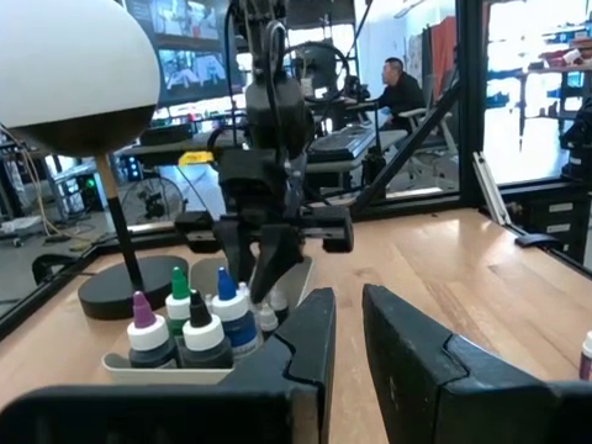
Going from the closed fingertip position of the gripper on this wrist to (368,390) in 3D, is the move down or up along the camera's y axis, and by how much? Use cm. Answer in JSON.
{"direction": "down", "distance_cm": 12.6}

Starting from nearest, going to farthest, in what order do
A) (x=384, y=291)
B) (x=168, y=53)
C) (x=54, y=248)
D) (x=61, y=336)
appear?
(x=384, y=291) → (x=61, y=336) → (x=168, y=53) → (x=54, y=248)

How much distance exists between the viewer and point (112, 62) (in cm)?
45.2

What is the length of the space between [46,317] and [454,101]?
751mm

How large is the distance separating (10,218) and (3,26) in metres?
4.468

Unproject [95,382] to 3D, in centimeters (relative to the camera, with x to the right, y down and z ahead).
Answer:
(-20.0, 16.1, 40.1)

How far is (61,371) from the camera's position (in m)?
0.428

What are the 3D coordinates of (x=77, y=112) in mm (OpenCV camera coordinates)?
(-236, -118, 438)

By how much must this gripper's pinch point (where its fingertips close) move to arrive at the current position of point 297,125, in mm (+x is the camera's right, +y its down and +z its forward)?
(-11, -115, 284)

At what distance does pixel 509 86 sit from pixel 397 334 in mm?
4695

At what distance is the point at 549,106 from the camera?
3.966 m

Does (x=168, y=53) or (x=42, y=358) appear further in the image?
(x=168, y=53)

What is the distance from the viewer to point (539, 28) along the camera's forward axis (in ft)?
12.602

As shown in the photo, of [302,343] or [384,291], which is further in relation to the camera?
[384,291]

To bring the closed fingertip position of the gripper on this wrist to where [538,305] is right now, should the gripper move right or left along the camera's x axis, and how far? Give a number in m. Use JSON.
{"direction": "right", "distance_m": 0.253}

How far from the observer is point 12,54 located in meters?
0.415

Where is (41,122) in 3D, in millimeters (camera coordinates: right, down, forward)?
(-273, -107, 435)

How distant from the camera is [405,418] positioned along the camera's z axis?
7.4 centimetres

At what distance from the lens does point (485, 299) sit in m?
0.452

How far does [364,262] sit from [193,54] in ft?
3.882

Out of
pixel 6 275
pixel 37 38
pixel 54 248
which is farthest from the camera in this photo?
pixel 54 248

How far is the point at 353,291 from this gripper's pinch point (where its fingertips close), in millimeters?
416

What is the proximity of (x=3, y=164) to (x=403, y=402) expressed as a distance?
15.877ft

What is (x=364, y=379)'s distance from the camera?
35.5 cm

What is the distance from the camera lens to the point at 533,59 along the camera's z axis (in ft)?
12.833

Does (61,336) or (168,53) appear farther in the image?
(168,53)

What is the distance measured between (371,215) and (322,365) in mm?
729
